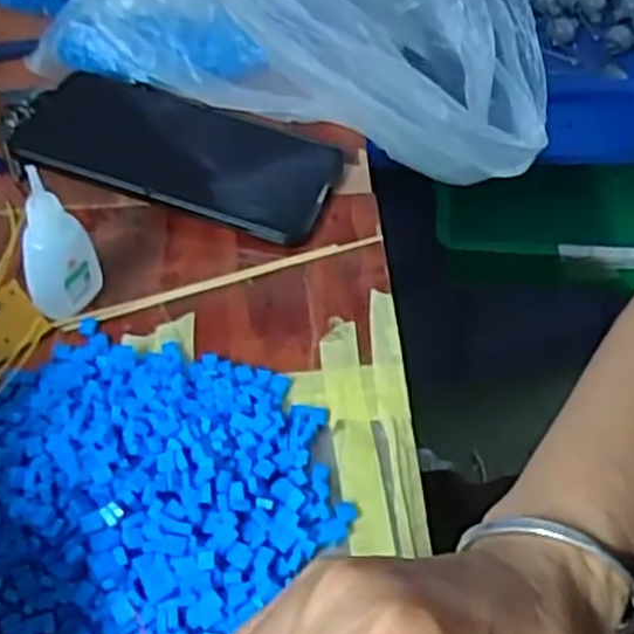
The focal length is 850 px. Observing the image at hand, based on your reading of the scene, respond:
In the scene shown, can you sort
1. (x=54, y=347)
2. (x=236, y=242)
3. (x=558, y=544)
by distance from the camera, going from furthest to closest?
(x=236, y=242) → (x=54, y=347) → (x=558, y=544)

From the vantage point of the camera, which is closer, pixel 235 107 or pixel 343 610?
pixel 343 610

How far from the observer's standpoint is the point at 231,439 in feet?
1.208

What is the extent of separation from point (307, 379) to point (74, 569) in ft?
0.415

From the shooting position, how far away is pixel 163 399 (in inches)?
14.97

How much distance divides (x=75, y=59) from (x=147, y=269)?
0.603ft

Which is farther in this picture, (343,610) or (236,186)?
(236,186)

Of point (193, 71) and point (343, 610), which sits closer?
point (343, 610)

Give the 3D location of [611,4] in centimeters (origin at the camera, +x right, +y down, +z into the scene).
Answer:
(42.6, -45.3, 116.6)

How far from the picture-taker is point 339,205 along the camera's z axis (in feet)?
1.559

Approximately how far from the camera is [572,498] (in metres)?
0.274

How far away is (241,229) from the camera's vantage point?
0.460m

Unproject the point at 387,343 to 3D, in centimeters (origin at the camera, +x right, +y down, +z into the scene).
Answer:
(3.5, 1.2, 41.3)

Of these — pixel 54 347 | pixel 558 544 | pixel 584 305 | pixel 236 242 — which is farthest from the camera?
pixel 584 305

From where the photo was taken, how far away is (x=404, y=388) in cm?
39.9

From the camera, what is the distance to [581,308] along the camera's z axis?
3.826 ft

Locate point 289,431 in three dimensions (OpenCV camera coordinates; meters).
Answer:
(-0.011, 0.049, 0.377)

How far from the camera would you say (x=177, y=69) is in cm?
53.1

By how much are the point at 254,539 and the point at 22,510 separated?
89mm

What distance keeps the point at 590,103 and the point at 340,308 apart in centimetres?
60.3

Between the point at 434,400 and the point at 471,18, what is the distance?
71.7cm

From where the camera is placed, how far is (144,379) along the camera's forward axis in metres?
0.395

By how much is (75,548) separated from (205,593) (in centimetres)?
5.2
